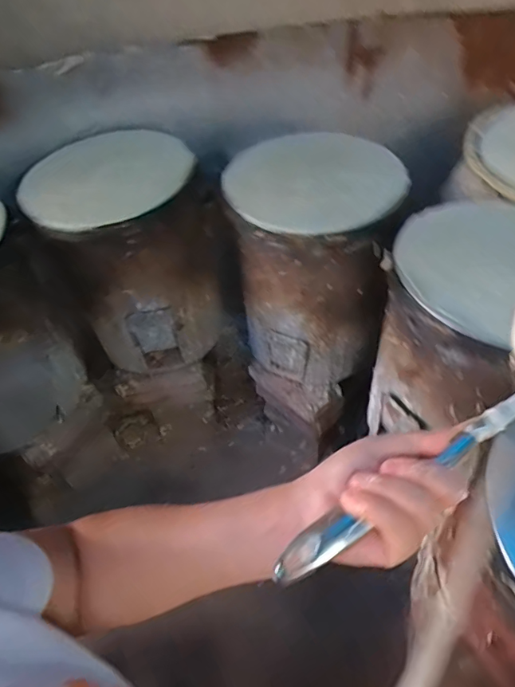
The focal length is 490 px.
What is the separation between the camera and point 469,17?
121.9cm

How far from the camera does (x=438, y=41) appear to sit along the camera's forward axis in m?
1.261

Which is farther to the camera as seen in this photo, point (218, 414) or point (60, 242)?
point (218, 414)

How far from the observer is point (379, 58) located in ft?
4.231

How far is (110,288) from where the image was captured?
118.6 cm

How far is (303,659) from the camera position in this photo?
124.0 centimetres

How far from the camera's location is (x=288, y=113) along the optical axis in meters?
1.351

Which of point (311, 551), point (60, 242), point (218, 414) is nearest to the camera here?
point (311, 551)

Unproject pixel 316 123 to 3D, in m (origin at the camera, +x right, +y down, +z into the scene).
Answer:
(0.170, -0.630, 1.399)

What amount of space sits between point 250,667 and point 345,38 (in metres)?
1.639

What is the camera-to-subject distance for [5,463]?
1.418 meters

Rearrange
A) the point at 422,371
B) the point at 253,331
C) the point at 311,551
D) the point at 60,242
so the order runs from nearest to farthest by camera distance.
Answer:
the point at 311,551 < the point at 422,371 < the point at 60,242 < the point at 253,331

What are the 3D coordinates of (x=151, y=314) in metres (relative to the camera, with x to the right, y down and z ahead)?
(-0.269, -0.073, 1.231)

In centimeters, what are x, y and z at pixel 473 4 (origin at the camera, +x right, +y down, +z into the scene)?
(54.6, -85.9, 123.4)

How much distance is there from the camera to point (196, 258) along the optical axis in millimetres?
1154

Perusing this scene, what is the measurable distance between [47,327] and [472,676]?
3.560 feet

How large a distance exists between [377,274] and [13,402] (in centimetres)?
91.7

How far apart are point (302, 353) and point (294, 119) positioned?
0.668 meters

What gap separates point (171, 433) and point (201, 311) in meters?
0.571

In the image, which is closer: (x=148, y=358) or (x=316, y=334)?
(x=316, y=334)

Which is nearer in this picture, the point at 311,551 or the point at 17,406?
the point at 311,551

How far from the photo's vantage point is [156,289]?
1.199m

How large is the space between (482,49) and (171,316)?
3.479ft
